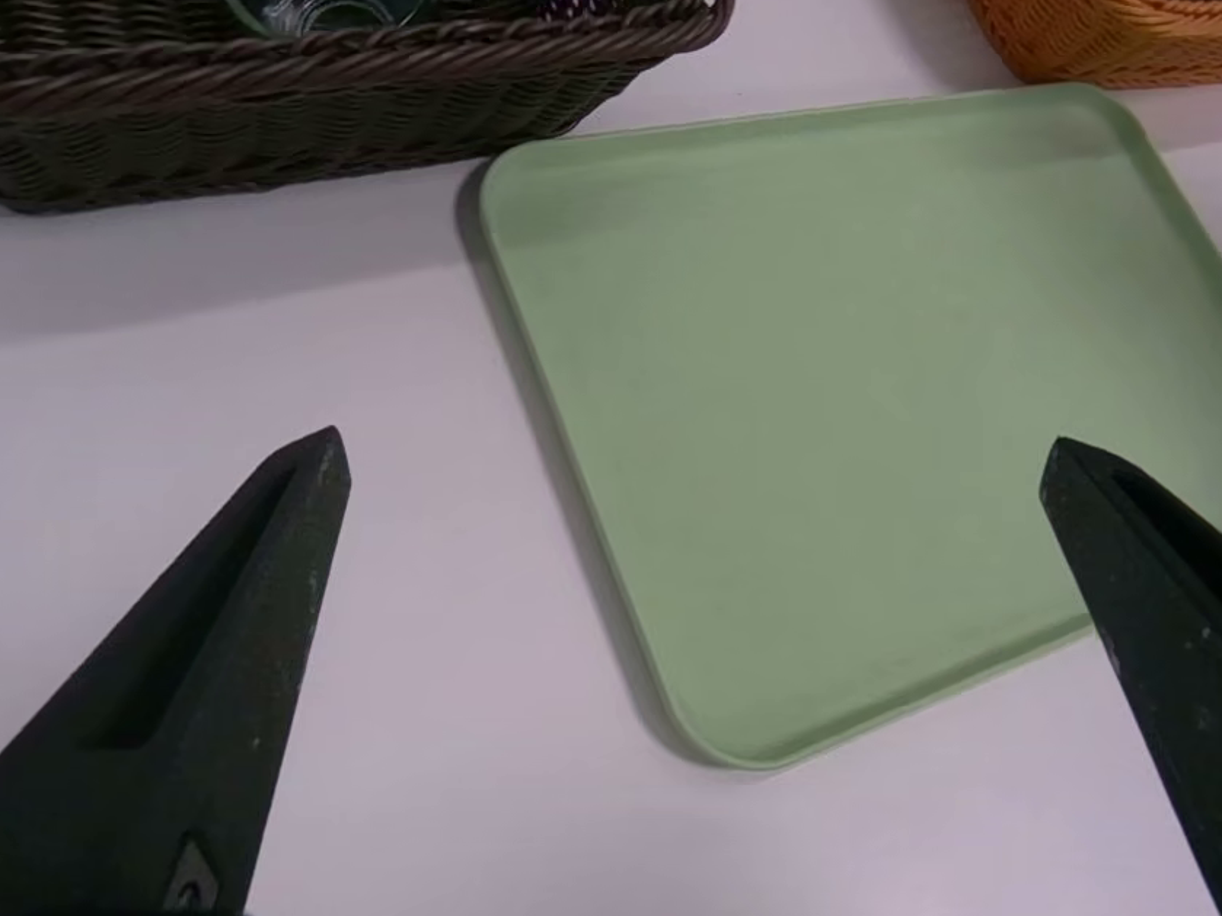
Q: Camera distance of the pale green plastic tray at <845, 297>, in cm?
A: about 42.4cm
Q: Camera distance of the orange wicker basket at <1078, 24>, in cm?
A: about 46.3cm
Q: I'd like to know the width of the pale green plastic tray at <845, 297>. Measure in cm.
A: about 27.2cm
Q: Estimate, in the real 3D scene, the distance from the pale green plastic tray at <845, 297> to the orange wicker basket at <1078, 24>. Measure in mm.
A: about 196mm
